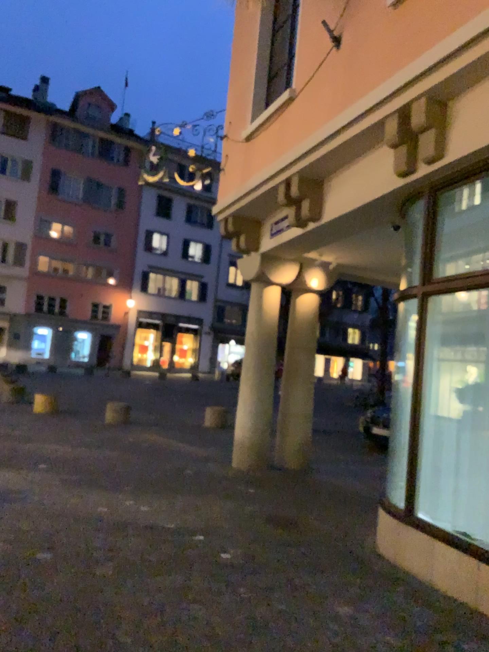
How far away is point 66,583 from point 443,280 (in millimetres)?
3177

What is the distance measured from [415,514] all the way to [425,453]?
47cm

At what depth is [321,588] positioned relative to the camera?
3400mm

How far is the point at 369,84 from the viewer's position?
448 centimetres

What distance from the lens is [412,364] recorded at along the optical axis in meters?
4.19

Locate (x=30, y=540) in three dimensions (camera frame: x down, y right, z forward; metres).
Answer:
(1.53, -1.47, 3.78)

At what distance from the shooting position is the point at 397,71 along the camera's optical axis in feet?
13.1

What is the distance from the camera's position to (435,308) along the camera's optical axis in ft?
13.3

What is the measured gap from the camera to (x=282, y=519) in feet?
16.0

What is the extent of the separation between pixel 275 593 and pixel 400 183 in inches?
123

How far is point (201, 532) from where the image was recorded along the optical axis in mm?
4273

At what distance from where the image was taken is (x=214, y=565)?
361 cm

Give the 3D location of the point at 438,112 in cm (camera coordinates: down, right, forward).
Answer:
(-148, 139, 391)

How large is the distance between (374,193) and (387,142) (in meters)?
0.52

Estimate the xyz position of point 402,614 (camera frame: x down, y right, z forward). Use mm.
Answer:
(1696, 914, 3143)

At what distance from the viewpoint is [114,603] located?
2.94 meters
